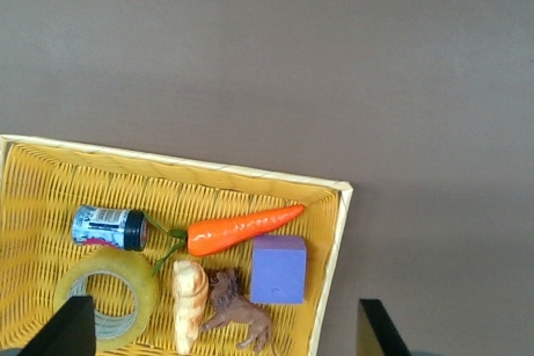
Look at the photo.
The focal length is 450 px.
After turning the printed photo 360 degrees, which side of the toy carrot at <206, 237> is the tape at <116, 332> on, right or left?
left
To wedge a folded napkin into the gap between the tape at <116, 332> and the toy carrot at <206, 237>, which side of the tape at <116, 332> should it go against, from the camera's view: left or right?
right
